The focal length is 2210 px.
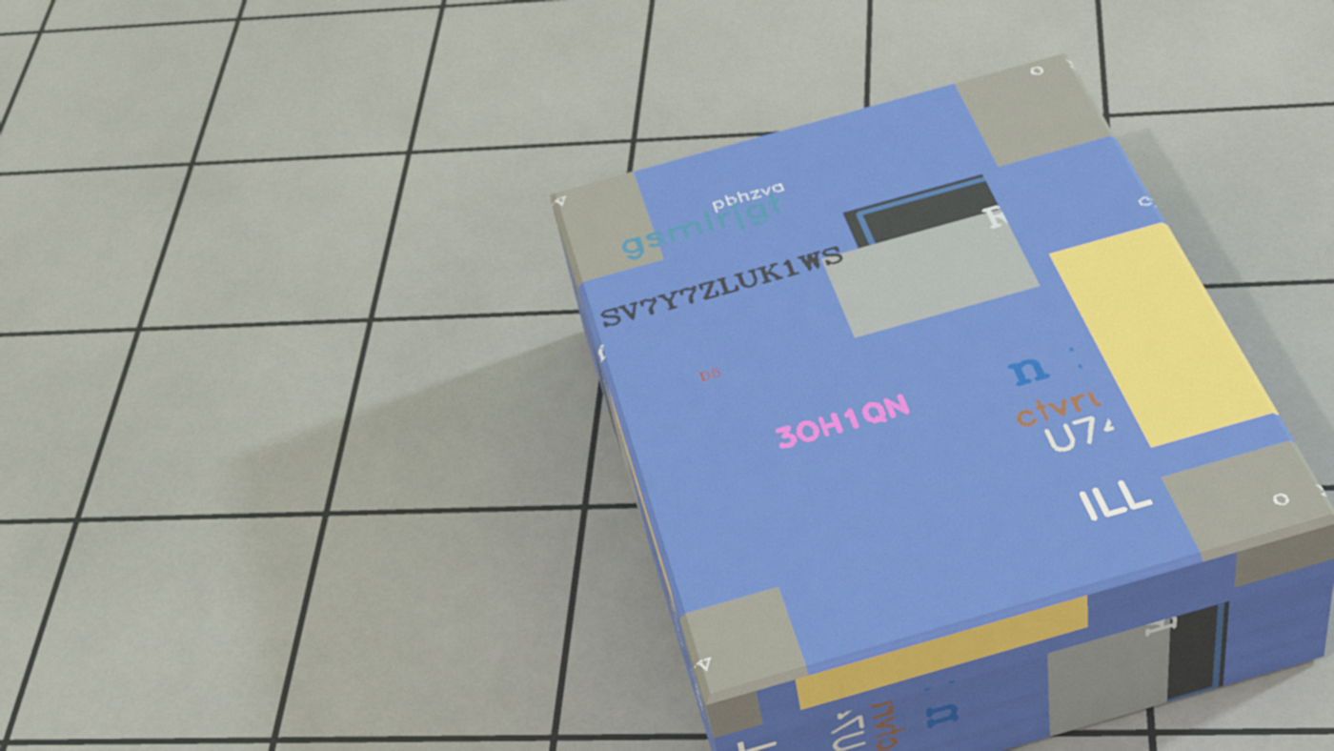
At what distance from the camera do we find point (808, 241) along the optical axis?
286mm

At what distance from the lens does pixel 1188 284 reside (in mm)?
272

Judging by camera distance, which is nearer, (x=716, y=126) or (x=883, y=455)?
(x=883, y=455)

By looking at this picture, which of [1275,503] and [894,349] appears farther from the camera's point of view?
[894,349]

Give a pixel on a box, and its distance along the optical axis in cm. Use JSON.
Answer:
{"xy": [940, 429], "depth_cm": 26.2}

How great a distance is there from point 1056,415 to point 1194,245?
0.213ft

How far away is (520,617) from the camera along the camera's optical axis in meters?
0.288

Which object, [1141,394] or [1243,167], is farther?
[1243,167]

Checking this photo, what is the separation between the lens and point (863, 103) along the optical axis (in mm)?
345

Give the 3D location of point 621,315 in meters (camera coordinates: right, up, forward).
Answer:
(-0.006, 0.008, 0.282)

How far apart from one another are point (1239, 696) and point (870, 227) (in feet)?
0.244

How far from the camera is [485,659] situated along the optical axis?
28.4 centimetres

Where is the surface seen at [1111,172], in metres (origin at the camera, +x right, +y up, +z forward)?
(0.058, 0.026, 0.287)

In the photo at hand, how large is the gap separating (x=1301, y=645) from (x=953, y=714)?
0.142ft

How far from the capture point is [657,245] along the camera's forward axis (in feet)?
0.951

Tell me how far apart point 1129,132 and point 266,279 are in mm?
132

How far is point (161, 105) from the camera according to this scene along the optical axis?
369 millimetres

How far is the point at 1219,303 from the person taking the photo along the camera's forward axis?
307 mm
